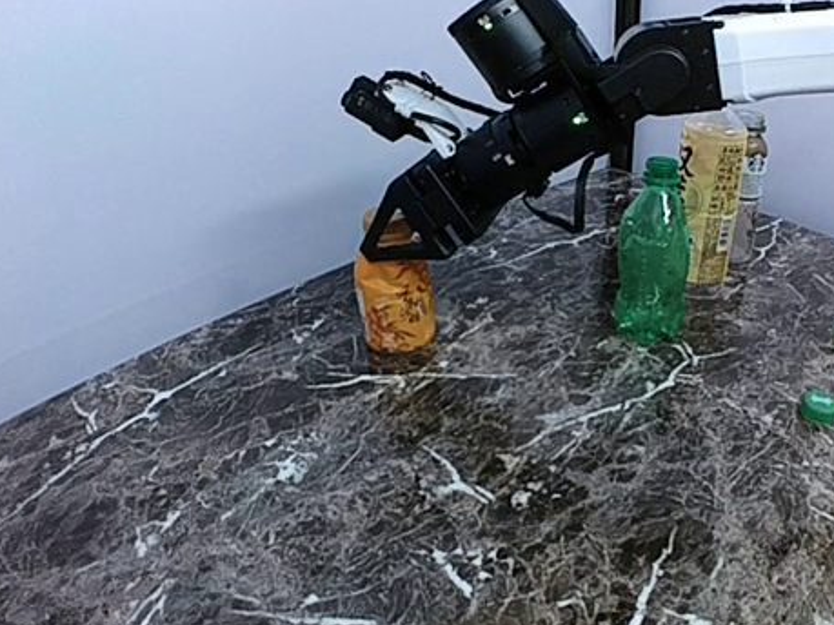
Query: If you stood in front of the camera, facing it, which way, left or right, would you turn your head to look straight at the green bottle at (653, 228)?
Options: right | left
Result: left
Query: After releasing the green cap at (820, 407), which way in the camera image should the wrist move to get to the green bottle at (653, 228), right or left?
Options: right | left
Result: left
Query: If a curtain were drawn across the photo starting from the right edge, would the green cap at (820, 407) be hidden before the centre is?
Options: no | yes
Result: yes
